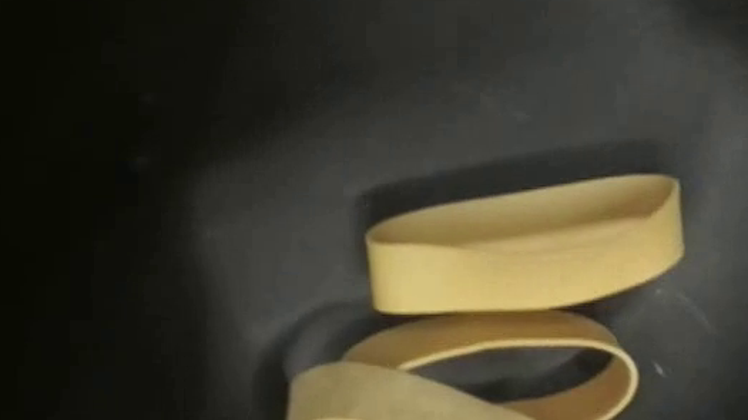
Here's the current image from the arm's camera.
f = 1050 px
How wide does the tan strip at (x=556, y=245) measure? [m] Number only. 0.021
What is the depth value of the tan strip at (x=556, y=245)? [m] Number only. 0.178
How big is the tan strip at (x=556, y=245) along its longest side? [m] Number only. 0.054
